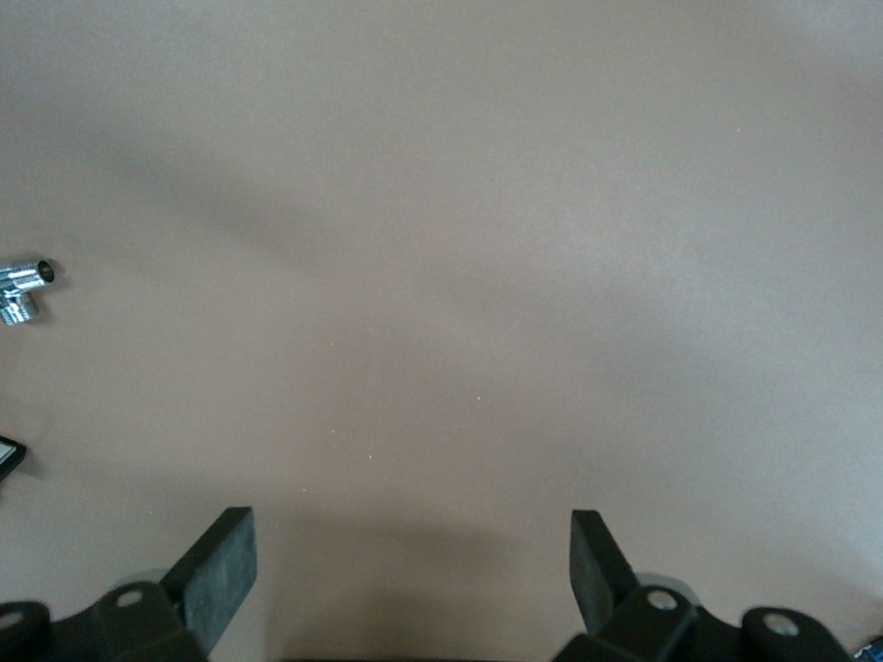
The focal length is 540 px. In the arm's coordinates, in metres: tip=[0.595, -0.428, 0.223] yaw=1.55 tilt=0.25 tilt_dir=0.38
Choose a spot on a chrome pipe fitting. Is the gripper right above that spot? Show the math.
Chrome pipe fitting: at (25, 276)
Where the gripper would land: (397, 324)
Gap right in the image ≈ -0.229 m
Gap up in the image ≈ 0.048 m
Image right, in the arm's axes = (cos(yaw), sin(yaw)) = (cos(1.55), sin(1.55)) = (0.021, 1.000)
Image up, in the arm's axes = (-sin(yaw), cos(yaw)) = (-1.000, 0.021)
Move = gap right · image right + gap up · image up = -0.229 · (0.021, 1.000) + 0.048 · (-1.000, 0.021) = (-0.053, -0.228) m
Goal = tip + move = (0.595, -0.428) + (-0.053, -0.228) = (0.542, -0.656) m
Length of the move = √((-0.053)² + (-0.228)²) = 0.234 m
Lined up (within 0.02 m)? 0.234 ≥ 0.02, so no
